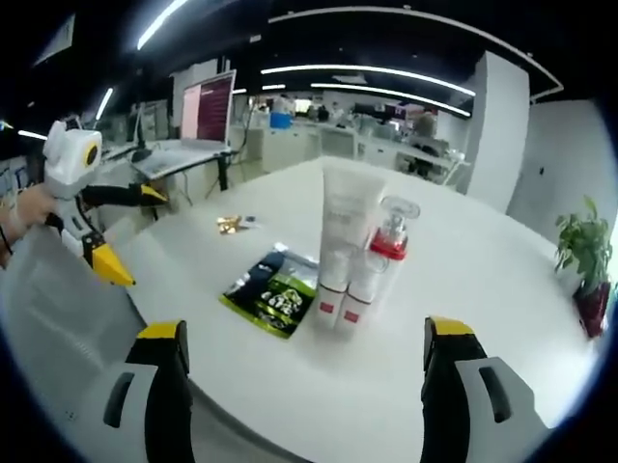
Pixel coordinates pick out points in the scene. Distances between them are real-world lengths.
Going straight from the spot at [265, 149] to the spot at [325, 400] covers 3.10 m.
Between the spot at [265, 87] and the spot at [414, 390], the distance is 5.61 m.
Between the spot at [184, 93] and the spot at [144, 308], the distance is 0.78 m.
